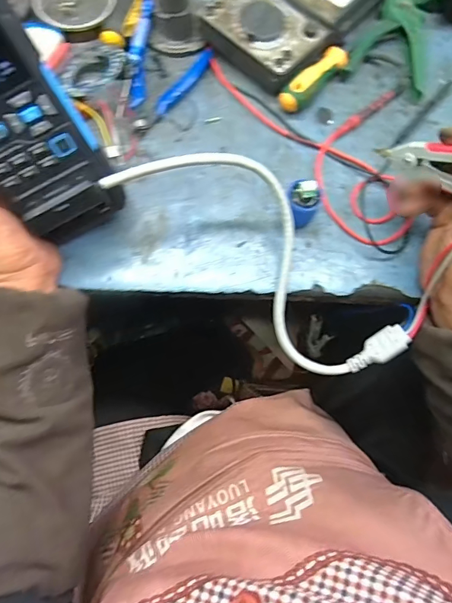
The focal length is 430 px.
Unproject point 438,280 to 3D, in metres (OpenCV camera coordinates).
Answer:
(0.164, -0.016, 0.330)

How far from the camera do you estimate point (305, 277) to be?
15.10 inches

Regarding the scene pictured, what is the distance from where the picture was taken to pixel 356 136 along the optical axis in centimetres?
42.3

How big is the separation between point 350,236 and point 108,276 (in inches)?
8.74

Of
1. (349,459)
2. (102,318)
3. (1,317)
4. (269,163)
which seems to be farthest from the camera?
(102,318)

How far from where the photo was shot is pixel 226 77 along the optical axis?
42.7cm

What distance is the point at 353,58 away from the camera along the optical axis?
42.6cm

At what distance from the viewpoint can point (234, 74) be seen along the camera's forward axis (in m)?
0.428

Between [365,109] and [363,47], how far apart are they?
0.226ft

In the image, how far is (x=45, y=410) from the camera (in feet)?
1.023

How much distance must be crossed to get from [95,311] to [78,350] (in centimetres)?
77.5

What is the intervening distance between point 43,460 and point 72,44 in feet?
1.294

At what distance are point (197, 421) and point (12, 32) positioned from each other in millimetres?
418

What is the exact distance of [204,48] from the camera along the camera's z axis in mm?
432

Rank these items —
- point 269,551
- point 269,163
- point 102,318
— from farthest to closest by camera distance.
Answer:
1. point 102,318
2. point 269,163
3. point 269,551

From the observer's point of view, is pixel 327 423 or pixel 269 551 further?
pixel 327 423

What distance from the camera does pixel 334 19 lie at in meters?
0.412

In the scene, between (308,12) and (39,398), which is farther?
(308,12)

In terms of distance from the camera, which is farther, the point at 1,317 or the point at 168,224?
the point at 168,224

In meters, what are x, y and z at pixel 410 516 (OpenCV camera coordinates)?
(0.117, 0.136, 0.279)

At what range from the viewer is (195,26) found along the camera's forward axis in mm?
433

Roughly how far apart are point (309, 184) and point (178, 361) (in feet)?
2.571

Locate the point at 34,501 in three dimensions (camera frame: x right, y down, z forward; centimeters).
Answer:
(-12.8, 13.4, 29.2)
